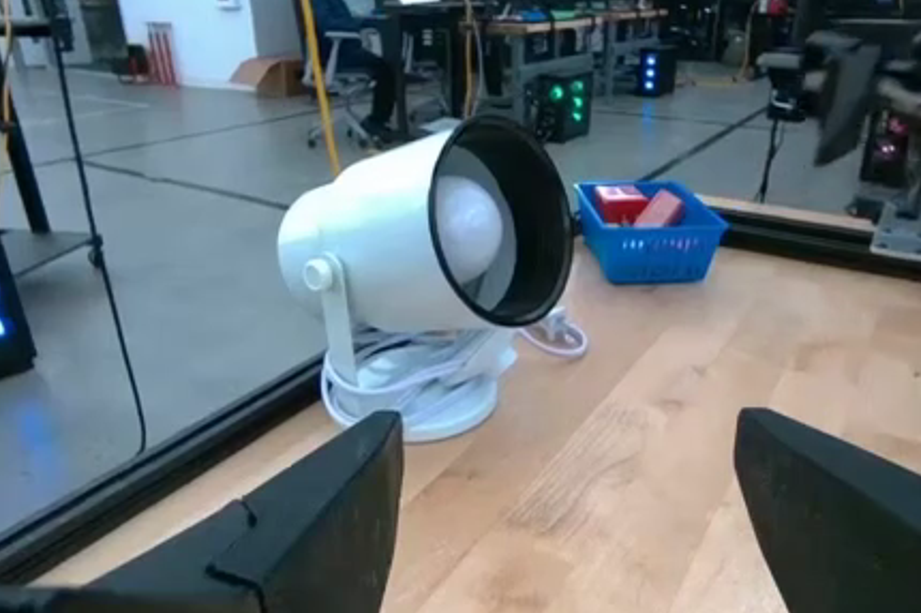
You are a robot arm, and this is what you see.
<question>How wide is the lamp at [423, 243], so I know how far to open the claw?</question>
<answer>144 millimetres</answer>
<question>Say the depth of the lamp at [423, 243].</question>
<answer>The lamp at [423, 243] sits about 323 millimetres away.</answer>
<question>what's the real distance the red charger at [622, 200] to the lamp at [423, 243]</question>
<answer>Looks like 403 millimetres.</answer>
